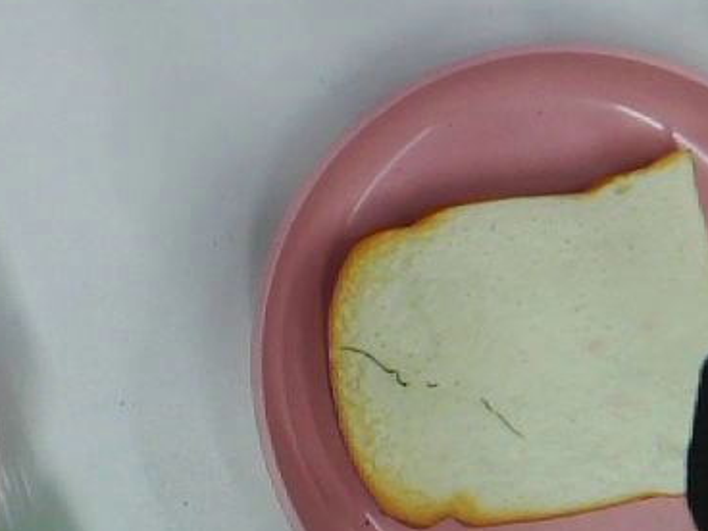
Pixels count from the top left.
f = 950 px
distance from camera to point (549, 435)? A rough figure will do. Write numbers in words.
thirty-one centimetres
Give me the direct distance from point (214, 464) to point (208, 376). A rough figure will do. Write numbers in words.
three centimetres
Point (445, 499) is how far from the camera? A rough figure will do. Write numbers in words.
thirty-one centimetres
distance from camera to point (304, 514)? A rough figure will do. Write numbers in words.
thirty-one centimetres
